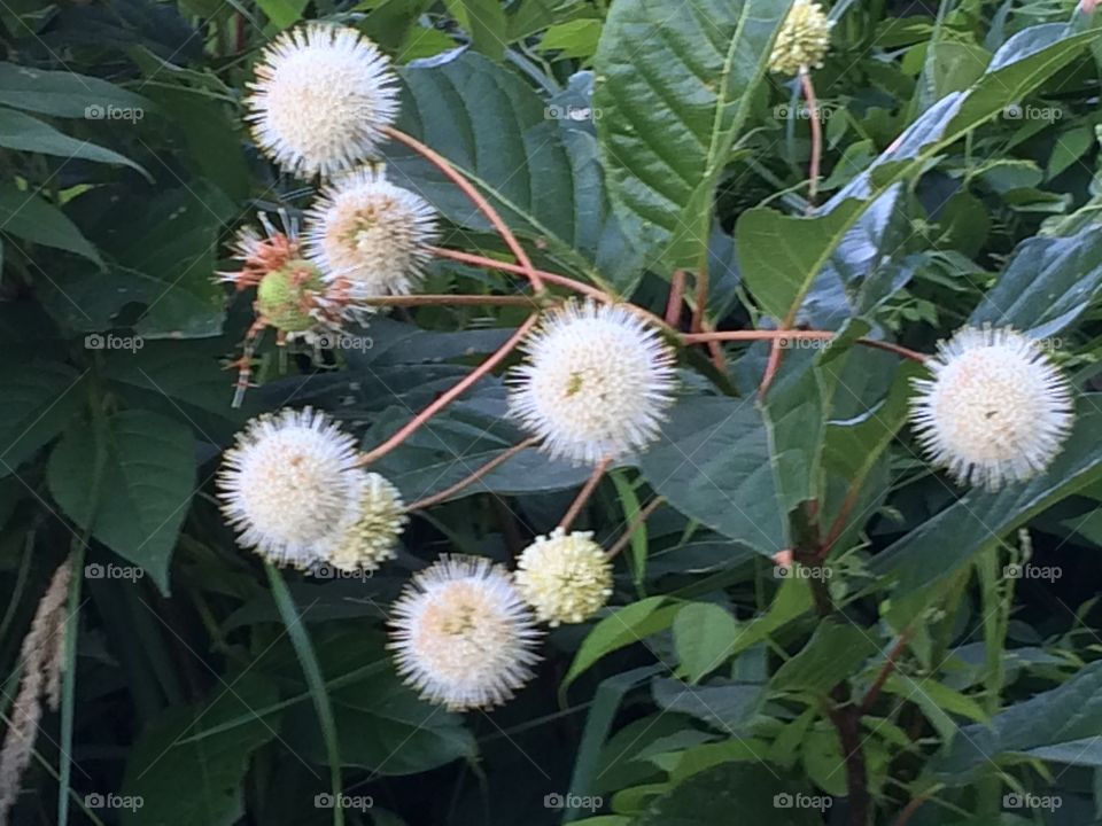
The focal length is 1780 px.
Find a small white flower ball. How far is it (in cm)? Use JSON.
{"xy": [992, 407], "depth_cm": 33.2}
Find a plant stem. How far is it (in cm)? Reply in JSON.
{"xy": [450, 395], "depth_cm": 34.5}
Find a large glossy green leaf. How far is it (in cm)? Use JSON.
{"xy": [939, 127], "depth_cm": 32.3}
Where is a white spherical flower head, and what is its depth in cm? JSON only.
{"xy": [592, 383], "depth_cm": 33.3}
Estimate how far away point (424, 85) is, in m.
0.39
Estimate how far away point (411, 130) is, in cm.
39.1
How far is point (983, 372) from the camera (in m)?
0.34
